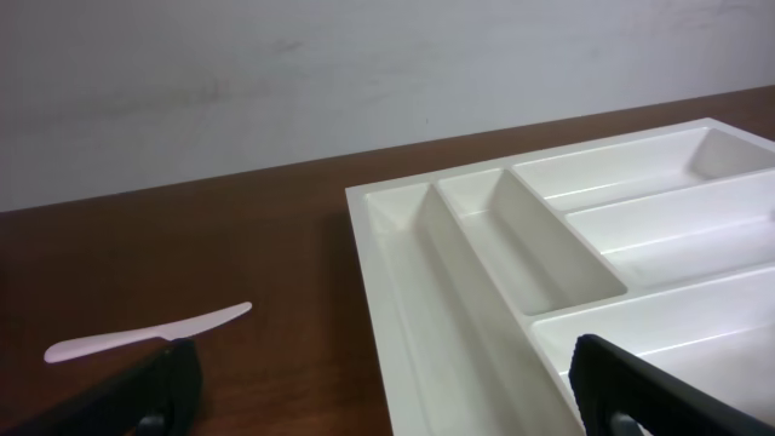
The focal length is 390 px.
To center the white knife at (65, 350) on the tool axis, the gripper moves 28.0 cm left and 17.9 cm down.
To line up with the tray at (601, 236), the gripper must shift right.
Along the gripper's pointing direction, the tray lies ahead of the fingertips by 24.2 cm.
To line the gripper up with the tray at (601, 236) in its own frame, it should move 19.3 cm right and 9.9 cm down.
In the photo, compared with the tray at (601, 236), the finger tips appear lower.
